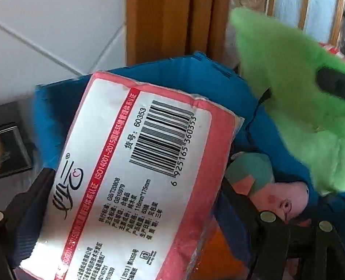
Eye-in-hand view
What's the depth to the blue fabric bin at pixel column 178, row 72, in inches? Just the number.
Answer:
21.1
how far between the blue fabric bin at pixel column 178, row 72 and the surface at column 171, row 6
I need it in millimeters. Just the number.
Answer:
278
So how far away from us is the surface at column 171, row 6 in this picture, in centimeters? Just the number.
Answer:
63.2
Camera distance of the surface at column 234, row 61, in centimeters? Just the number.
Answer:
100.4
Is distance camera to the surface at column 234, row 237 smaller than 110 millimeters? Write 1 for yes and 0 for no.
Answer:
1
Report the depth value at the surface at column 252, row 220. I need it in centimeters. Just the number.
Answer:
7.8
